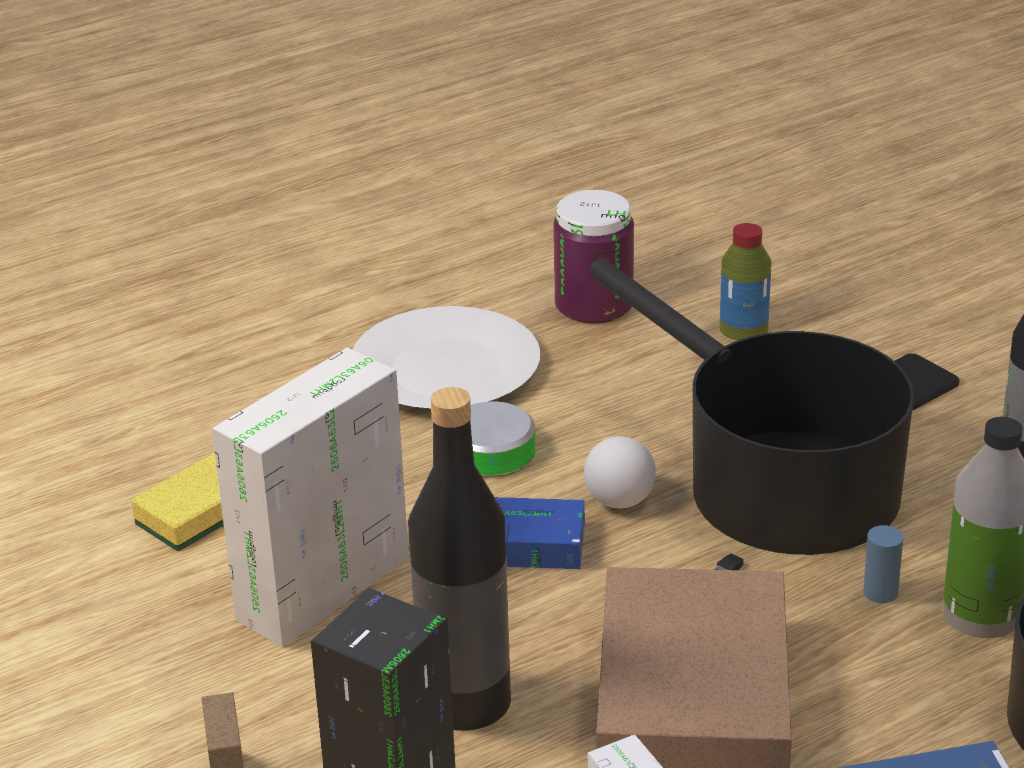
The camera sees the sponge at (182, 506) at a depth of 1.97 m.
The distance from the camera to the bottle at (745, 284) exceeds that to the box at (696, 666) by 0.48 m.
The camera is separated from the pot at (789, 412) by 2.08 m.
